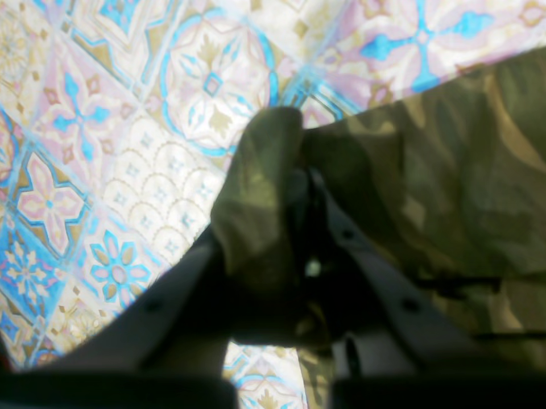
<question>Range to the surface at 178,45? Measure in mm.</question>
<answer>203 mm</answer>
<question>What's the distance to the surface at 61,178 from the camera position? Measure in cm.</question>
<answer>27.1 cm</answer>
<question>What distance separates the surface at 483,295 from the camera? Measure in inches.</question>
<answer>5.8 in</answer>
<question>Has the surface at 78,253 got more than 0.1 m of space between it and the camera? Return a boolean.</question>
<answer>true</answer>
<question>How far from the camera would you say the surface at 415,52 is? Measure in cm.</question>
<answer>15.6 cm</answer>
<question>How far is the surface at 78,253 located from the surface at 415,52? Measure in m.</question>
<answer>0.304 m</answer>
